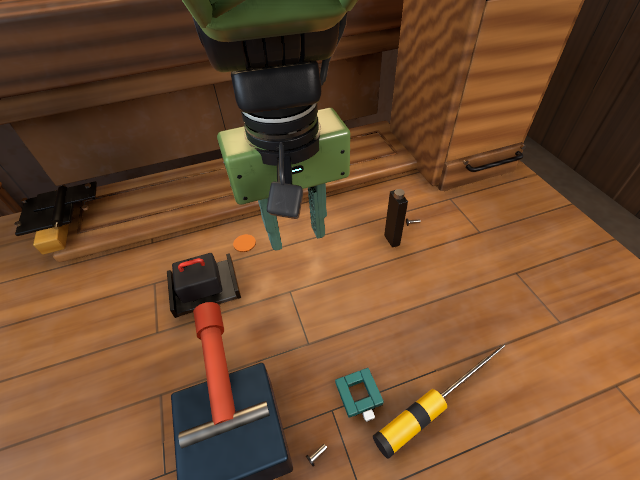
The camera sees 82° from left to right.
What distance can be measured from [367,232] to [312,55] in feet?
1.985

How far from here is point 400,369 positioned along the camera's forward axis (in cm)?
62.4

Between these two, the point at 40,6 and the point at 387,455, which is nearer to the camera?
the point at 387,455

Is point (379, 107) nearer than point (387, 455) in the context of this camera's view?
No

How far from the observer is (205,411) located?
0.515 metres

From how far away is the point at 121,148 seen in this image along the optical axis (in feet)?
3.219

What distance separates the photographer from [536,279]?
734 mm

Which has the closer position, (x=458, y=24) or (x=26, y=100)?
(x=458, y=24)

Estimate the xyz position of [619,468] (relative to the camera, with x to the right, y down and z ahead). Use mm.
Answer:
(420, 321, 518)

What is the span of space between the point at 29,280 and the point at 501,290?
975 mm

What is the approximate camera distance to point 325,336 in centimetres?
67.1

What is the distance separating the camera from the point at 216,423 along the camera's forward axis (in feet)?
1.615

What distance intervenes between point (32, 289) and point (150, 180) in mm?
354

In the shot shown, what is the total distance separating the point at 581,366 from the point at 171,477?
0.669 metres

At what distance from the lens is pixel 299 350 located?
25.78 inches

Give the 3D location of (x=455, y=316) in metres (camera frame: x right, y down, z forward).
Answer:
(0.252, 0.142, 0.687)

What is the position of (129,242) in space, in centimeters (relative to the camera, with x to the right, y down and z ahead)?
(-43.0, 0.6, 83.3)

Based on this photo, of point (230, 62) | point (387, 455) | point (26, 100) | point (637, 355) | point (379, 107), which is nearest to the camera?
point (230, 62)

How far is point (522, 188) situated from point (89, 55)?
1017 millimetres

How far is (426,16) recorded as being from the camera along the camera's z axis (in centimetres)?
75.9

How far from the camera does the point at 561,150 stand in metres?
2.102

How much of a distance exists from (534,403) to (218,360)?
0.495 meters

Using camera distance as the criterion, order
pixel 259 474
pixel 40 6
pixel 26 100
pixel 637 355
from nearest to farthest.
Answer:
1. pixel 259 474
2. pixel 637 355
3. pixel 40 6
4. pixel 26 100
